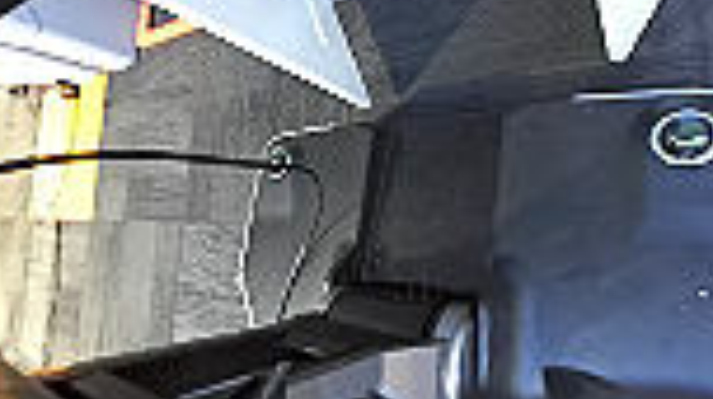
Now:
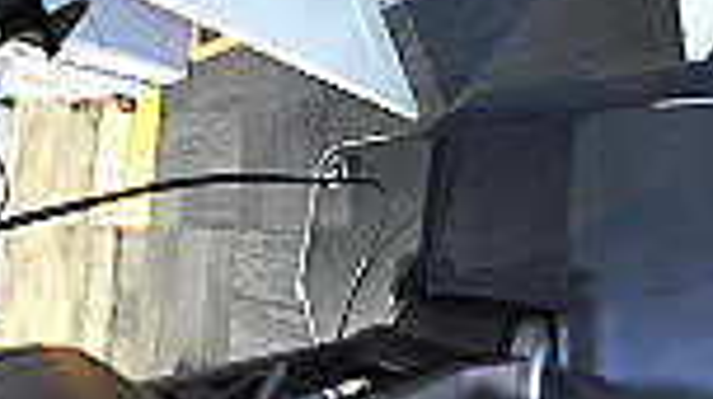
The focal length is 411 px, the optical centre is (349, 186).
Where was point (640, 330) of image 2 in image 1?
[554, 313]
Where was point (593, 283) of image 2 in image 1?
[513, 269]
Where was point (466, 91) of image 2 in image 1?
[415, 84]
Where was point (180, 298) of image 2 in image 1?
[124, 293]
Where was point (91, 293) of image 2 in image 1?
[29, 289]
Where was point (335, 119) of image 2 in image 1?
[284, 110]
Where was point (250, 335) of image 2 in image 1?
[198, 330]
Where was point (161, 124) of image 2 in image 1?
[106, 112]
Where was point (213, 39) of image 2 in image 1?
[163, 25]
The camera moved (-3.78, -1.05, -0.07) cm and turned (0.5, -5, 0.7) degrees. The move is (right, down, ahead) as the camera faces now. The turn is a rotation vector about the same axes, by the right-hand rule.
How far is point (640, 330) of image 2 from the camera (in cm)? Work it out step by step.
In image 1: (554, 313)
Lens distortion: small
With the camera's turn undone = (554, 313) rotated by (-0.5, 5, -0.7) degrees = (603, 321)
Shift in x = 603 - 640 = -37 px
Pixels from centre = 603 - 349 = 254 px
Depth = (focal length × move right - pixels from centre × move ahead) / shift = (411 × (-3.78) - 254 × (-0.07)) / (-37) = (-1553.58 - (-17.78)) / (-37) = -1535.8 / (-37) = 41.5 cm
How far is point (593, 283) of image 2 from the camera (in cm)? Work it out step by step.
In image 1: (513, 269)
Lens distortion: small
With the camera's turn undone = (513, 269) rotated by (-0.5, 5, -0.7) degrees = (558, 274)
Shift in x = 558 - 593 = -35 px
Pixels from centre = 558 - 349 = 209 px
Depth = (focal length × move right - pixels from centre × move ahead) / shift = (411 × (-3.78) - 209 × (-0.07)) / (-35) = (-1553.58 - (-14.63)) / (-35) = -1538.95 / (-35) = 44.0 cm
